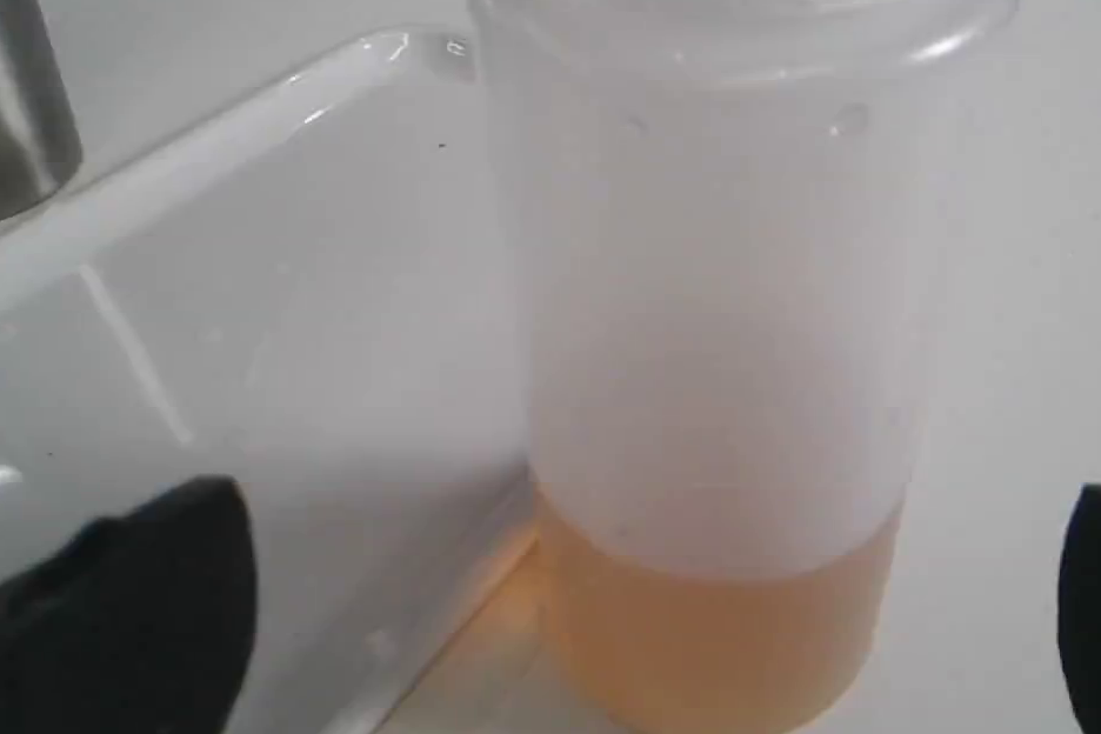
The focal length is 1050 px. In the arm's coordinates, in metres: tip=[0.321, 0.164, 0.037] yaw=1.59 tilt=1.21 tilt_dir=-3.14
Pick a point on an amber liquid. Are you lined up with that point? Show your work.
Amber liquid: pixel (716, 661)
Where the gripper would land if lowered straight down: below the image
Gap right in the image: about 0.015 m
Gap up in the image: about 0.029 m
Image right, in the arm's axes = (cos(yaw), sin(yaw)) = (cos(1.59), sin(1.59)) = (-0.019, 1.000)
Image up, in the arm's axes = (-sin(yaw), cos(yaw)) = (-1.000, -0.019)
Move = gap right * image right + gap up * image up = 0.015 * (-0.019, 1.000) + 0.029 * (-1.000, -0.019) = (-0.029, 0.014) m
Goal = tip + move = (0.321, 0.164) + (-0.029, 0.014) = (0.292, 0.178) m
Distance to move = sqrt((-0.029)^2 + 0.014^2) = 0.032 m
Lined up (within 0.02 m)? 0.032 >= 0.02, so no
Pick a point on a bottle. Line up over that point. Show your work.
Bottle: pixel (716, 69)
Where the gripper would land if lowered straight down: below the image
Gap right in the image: about 0.003 m
Gap up in the image: about 0.033 m
Image right, in the arm's axes = (cos(yaw), sin(yaw)) = (cos(1.59), sin(1.59)) = (-0.019, 1.000)
Image up, in the arm's axes = (-sin(yaw), cos(yaw)) = (-1.000, -0.019)
Move = gap right * image right + gap up * image up = 0.003 * (-0.019, 1.000) + 0.033 * (-1.000, -0.019) = (-0.033, 0.002) m
Goal = tip + move = (0.321, 0.164) + (-0.033, 0.002) = (0.288, 0.166) m
Distance to move = sqrt((-0.033)^2 + 0.002^2) = 0.033 m
Already lined up (within 0.02 m)? 0.033 >= 0.02, so no
